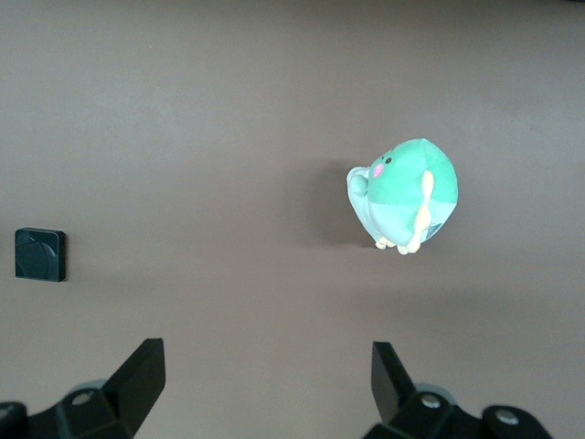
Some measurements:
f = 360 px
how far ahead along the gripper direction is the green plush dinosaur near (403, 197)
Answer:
About 237 mm, forward only.
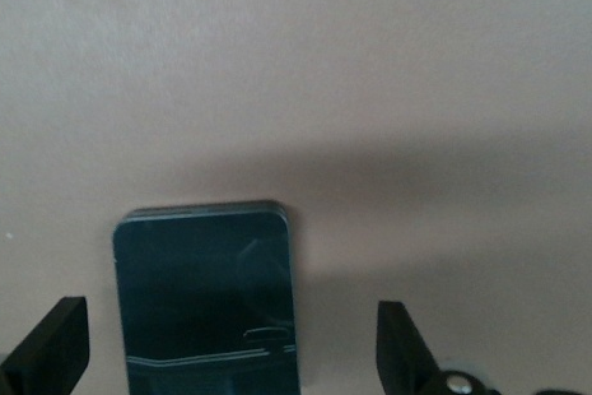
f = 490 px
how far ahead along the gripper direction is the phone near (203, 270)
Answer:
About 37 mm, forward only.
